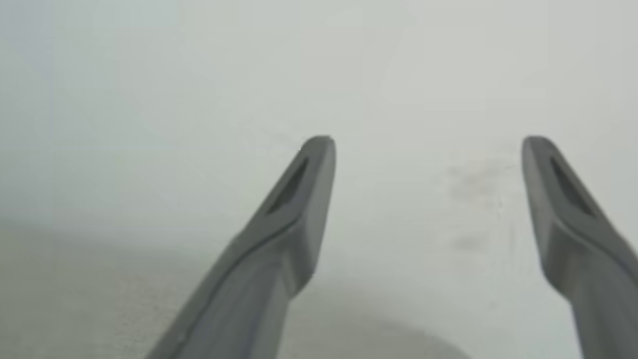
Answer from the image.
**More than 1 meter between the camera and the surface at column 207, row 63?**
No.

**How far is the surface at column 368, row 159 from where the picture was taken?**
0.551 meters.

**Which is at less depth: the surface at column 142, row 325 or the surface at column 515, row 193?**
The surface at column 142, row 325.

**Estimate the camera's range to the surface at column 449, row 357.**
0.468 meters.

